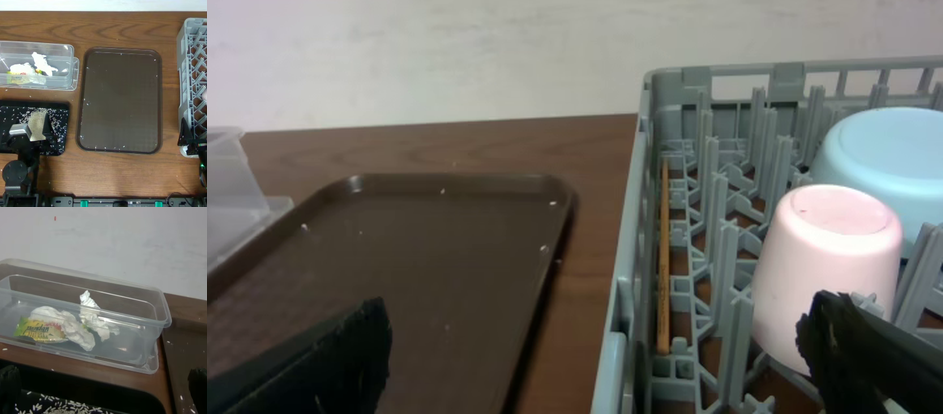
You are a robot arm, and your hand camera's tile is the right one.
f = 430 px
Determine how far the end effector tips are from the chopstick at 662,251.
roughly 24.6 cm
